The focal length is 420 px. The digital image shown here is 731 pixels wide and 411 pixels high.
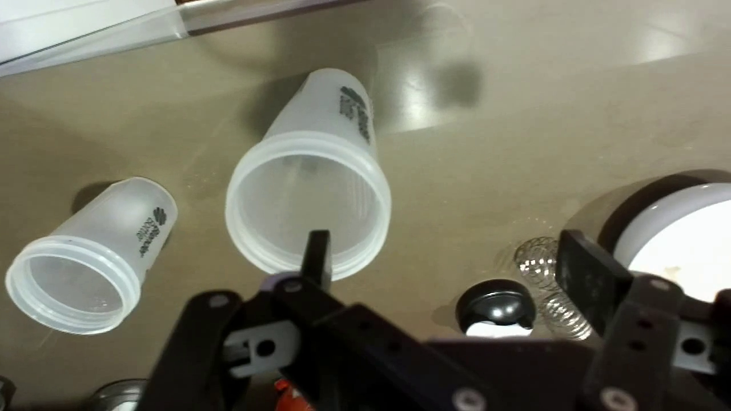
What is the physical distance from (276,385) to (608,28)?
1.923ft

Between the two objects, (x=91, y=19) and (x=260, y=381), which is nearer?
(x=91, y=19)

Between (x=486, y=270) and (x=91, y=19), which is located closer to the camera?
(x=91, y=19)

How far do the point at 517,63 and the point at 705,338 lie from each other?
0.305m

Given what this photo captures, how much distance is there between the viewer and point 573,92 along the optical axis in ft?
1.252

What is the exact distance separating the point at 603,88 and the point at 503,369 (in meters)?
0.374

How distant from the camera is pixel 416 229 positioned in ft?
1.529

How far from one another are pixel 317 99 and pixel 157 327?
16.91 inches

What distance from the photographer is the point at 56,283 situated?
0.359 metres

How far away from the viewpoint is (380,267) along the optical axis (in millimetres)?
496

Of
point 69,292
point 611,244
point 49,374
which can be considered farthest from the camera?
point 49,374

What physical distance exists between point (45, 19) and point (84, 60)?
0.040 meters

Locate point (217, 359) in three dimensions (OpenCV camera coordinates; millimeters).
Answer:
(-32, 32, 89)

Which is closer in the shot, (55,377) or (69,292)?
(69,292)

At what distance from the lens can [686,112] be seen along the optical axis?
392 mm

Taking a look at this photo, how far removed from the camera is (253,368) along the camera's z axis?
0.114 m

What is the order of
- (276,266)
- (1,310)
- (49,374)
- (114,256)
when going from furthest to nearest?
(49,374), (1,310), (114,256), (276,266)

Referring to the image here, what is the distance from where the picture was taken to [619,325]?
9.2 cm

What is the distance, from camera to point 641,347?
0.279ft

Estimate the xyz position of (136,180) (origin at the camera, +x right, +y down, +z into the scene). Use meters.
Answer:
(-0.233, -0.026, 0.422)

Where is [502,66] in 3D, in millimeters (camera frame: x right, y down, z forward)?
(118, -124, 369)

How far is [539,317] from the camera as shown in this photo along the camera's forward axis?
0.543 m

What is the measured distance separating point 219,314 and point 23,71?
0.411 metres
